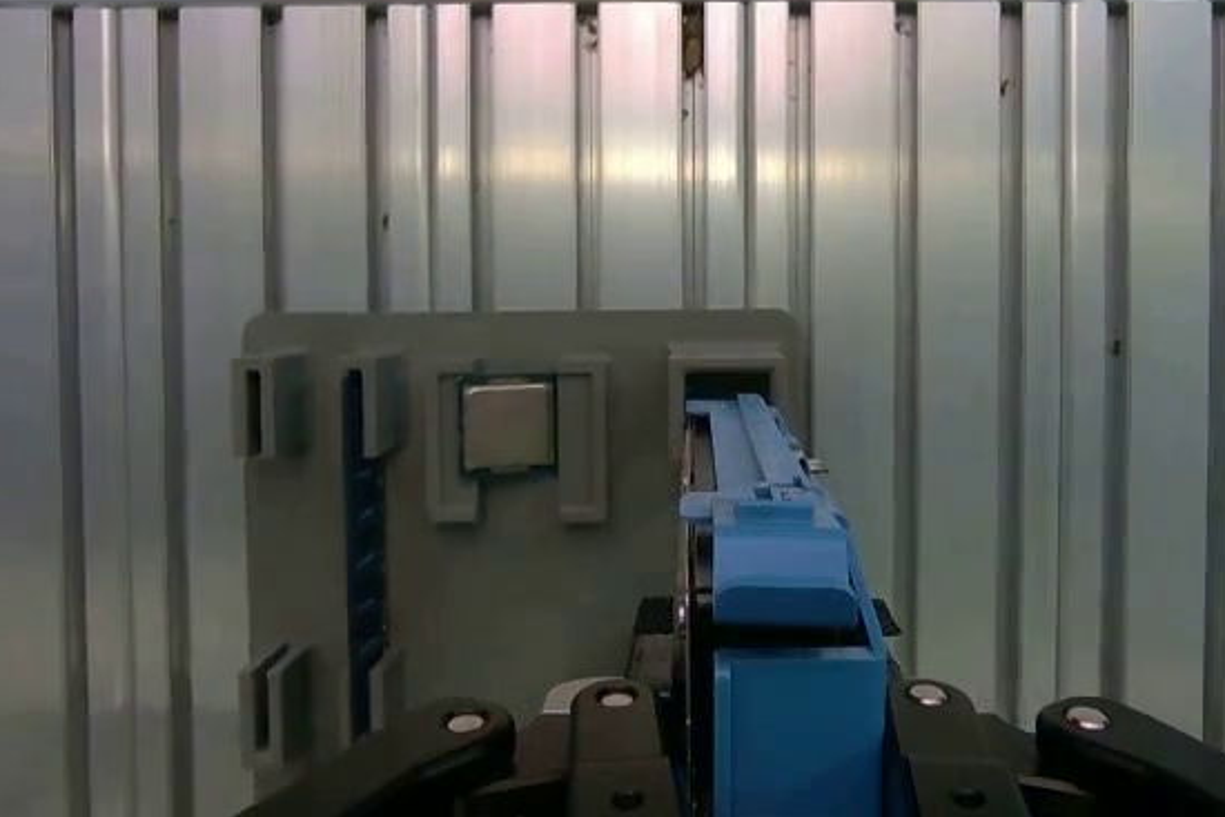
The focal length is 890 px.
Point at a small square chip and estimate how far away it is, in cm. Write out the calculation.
Pixel: (506, 419)
Endpoints: (508, 379), (508, 473)
Span in the image = 473 - 379 = 94 px
True span ≈ 3.4 cm
Distance = focal length × true span / span in the image = 890 × 3.4 / 94 = 32.2 cm
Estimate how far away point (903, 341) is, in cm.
33.9
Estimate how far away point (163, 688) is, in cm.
33.8
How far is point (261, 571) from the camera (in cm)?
32.9
